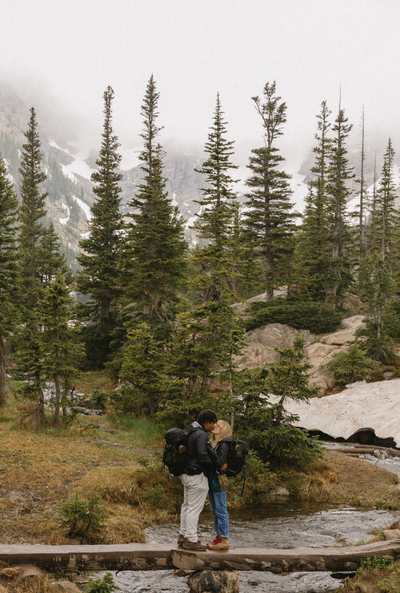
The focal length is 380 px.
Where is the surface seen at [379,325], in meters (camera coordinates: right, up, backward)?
(11.94, -1.91, -25.31)

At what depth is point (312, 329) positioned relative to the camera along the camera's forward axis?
108 feet

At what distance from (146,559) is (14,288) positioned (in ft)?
58.8

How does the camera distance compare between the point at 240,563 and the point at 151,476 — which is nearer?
the point at 240,563

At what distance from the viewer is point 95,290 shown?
3544 centimetres

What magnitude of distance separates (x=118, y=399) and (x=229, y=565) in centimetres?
1482

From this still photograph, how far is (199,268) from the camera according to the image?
54.6 m

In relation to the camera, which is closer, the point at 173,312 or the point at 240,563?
the point at 240,563

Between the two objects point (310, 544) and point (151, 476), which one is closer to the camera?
point (310, 544)

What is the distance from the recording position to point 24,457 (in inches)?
484

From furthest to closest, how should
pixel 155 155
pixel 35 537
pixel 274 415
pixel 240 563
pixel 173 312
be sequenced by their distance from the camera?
1. pixel 155 155
2. pixel 173 312
3. pixel 274 415
4. pixel 35 537
5. pixel 240 563

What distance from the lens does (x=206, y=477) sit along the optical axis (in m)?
6.42

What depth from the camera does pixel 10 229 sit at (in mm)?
19953

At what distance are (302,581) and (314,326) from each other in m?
27.3

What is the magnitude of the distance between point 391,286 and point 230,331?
17.8m

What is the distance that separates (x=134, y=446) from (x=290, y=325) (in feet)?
68.6

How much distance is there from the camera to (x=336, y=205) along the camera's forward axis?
4112 centimetres

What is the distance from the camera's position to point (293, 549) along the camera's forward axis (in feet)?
21.3

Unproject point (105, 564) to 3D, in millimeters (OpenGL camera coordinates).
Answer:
(-1516, -4274, -6074)

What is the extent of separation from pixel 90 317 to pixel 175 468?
3250 centimetres

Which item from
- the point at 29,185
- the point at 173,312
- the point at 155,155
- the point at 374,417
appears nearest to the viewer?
the point at 374,417

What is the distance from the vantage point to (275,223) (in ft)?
120

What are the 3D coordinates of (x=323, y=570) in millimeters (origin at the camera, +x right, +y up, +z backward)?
(2033, -4519, -6273)
